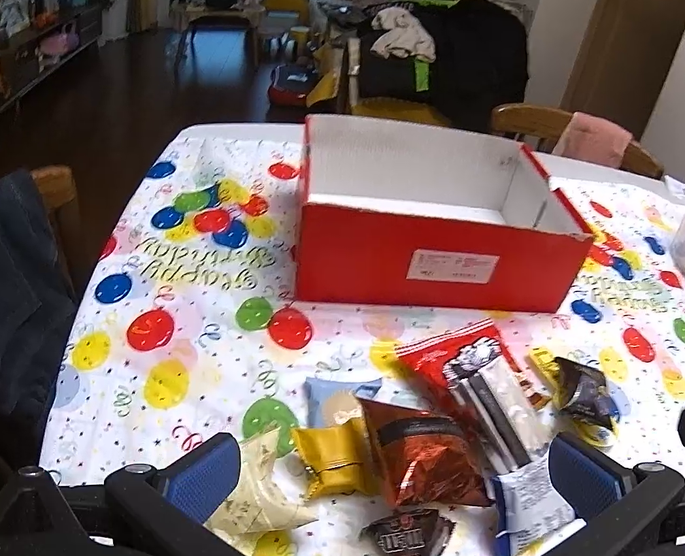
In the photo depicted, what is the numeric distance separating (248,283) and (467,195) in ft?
1.07

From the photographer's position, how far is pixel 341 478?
0.31m

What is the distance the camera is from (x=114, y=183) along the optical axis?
1989mm

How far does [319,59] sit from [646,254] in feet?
7.95

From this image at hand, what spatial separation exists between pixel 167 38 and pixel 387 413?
15.463ft

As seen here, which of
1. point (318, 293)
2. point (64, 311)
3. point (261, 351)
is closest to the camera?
point (261, 351)

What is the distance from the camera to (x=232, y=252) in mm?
515

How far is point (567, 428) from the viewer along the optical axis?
0.38 meters

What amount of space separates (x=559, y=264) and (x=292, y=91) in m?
2.58

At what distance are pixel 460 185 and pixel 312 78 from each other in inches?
102.89

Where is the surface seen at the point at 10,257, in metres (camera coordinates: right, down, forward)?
(-0.428, -0.036, 0.524)

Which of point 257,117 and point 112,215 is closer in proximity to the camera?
point 112,215

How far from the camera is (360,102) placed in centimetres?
217.2

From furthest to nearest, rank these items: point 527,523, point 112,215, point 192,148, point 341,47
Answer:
point 341,47
point 112,215
point 192,148
point 527,523

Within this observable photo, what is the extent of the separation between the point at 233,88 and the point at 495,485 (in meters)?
3.17

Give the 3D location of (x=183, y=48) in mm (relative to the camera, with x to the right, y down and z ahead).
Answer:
(-1267, -1803, 3392)

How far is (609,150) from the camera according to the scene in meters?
1.02

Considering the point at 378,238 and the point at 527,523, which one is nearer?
the point at 527,523

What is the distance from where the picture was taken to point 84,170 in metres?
2.06

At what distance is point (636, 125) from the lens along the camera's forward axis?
250.5cm

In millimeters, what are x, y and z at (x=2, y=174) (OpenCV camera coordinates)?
(-1730, -557, 1998)

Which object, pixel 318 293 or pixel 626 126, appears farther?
pixel 626 126

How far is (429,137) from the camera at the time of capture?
59.0cm
